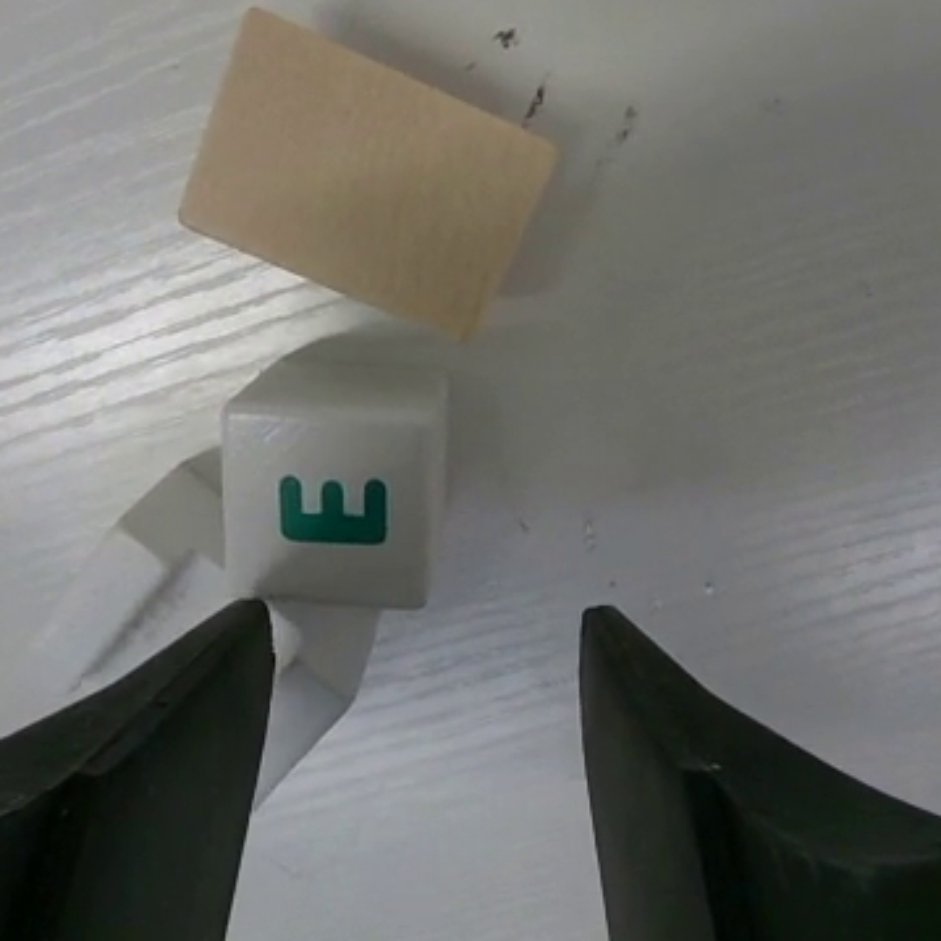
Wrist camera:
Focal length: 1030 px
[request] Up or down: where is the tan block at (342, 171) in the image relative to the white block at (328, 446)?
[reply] Up
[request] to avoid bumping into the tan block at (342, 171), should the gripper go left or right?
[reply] Right
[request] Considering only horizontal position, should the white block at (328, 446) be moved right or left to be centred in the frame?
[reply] Right
